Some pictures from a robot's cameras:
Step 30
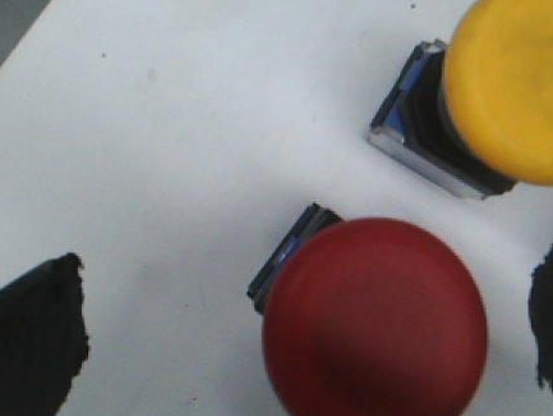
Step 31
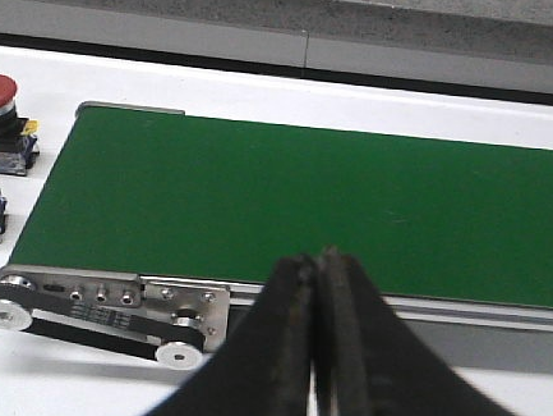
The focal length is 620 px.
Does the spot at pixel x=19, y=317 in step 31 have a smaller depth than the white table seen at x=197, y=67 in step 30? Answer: No.
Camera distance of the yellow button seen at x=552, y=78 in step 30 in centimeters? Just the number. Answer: 10.7
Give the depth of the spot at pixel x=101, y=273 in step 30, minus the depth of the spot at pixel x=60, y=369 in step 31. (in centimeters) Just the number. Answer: -22.8
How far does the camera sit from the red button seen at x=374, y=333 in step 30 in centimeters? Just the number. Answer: 10.5
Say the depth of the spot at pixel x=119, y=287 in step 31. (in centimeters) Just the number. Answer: 37.0
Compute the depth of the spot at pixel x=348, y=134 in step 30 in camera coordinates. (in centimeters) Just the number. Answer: 18.0
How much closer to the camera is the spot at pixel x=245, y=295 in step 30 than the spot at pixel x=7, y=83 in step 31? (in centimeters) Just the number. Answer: 29.4
